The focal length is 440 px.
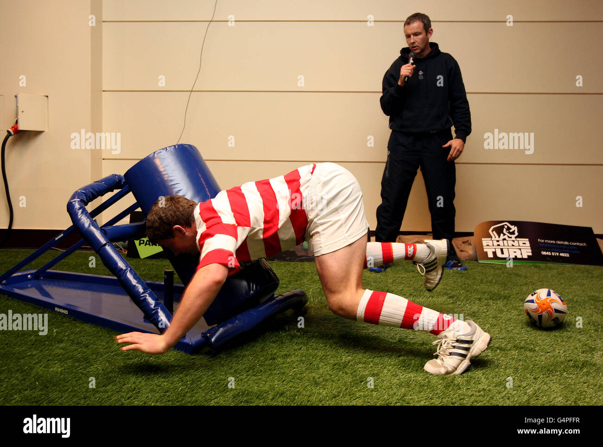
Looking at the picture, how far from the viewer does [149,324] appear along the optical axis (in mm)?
1872

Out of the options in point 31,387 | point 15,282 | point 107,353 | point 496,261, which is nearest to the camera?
point 31,387

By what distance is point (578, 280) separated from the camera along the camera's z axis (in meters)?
2.82

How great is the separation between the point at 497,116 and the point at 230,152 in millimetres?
2271

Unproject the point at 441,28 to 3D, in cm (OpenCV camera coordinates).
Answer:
(116, -161, 365)

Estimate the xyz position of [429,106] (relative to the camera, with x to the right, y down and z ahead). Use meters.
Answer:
(0.88, -0.80, 3.03)

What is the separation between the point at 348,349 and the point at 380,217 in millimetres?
1574

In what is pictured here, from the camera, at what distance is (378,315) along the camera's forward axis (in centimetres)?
153

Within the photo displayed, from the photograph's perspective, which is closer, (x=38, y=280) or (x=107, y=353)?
(x=107, y=353)

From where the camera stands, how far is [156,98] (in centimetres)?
379

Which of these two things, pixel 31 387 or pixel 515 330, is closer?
pixel 31 387

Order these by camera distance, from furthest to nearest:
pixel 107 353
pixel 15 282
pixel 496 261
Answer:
pixel 496 261 → pixel 15 282 → pixel 107 353

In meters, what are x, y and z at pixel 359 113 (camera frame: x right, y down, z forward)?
(0.49, -0.93, 3.76)

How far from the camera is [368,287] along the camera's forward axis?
2533 mm

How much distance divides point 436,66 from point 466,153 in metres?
0.98

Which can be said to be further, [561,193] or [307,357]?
[561,193]

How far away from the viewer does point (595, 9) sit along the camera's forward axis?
3.61 meters

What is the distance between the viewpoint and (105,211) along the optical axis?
3840 mm

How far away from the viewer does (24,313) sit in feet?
6.91

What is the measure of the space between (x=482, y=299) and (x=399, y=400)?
4.02ft

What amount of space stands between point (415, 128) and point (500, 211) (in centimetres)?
129

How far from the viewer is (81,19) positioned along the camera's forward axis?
3.52 metres

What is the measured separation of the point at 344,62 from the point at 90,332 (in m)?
2.88
